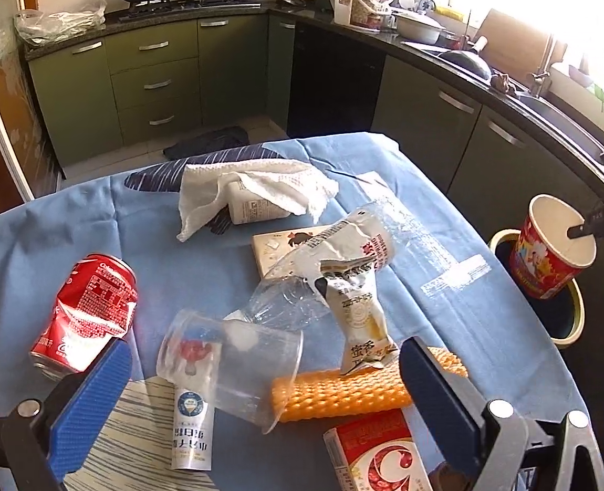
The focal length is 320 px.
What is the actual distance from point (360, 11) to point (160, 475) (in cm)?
137.7

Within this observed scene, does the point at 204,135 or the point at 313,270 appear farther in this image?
the point at 204,135

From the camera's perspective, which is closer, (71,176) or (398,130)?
(398,130)

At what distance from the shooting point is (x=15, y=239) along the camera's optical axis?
0.933 ft

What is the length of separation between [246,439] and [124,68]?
1.68 metres

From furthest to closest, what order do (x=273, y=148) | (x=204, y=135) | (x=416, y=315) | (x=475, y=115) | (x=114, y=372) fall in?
1. (x=204, y=135)
2. (x=475, y=115)
3. (x=273, y=148)
4. (x=416, y=315)
5. (x=114, y=372)

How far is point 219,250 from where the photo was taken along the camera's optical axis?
0.33 meters

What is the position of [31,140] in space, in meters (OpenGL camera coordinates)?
(-1.181, 0.481, -1.002)

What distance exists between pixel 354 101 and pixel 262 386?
1.23m

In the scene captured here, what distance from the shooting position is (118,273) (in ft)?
0.78

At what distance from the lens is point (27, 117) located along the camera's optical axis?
38.19 inches

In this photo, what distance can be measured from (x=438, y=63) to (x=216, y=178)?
0.84 m

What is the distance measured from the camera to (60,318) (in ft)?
0.61

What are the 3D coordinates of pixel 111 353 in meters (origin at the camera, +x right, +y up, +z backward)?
(-0.057, -0.033, -0.082)

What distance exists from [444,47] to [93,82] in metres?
1.64

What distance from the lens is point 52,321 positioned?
0.18m

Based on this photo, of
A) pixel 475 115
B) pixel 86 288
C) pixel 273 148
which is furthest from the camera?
pixel 475 115

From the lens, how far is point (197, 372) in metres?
0.19

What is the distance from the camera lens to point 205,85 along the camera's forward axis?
5.164 ft

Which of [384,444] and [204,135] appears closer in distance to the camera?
[384,444]

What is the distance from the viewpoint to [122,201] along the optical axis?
1.125 feet

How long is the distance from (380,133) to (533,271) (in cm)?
89.3

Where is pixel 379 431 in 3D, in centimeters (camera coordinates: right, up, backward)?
(5.7, -12.7, -19.2)
